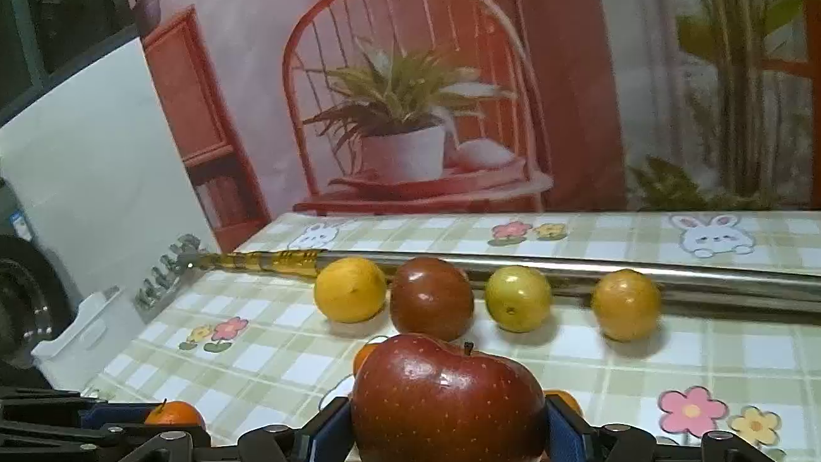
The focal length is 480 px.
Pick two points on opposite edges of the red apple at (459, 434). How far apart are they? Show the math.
True size ≈ 5.3 cm
Edge pixels: (351, 404), (540, 458)
Size in the image = √((540 − 351)² + (458 − 404)²) = 197 px
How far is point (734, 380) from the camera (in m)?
0.247
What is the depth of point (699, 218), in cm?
41.9
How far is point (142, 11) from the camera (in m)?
0.672
